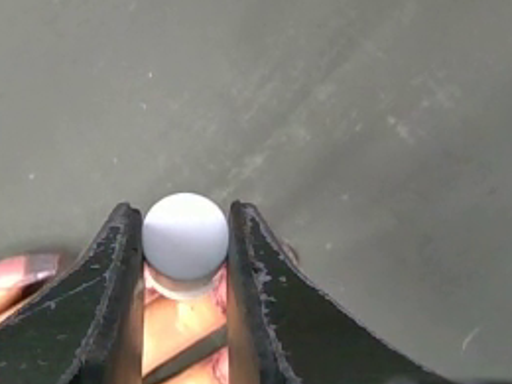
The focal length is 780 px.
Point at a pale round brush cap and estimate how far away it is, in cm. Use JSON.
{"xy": [186, 235], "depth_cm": 13.3}
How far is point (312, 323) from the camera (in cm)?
8.9
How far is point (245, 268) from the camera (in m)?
0.110
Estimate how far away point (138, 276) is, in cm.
11.6
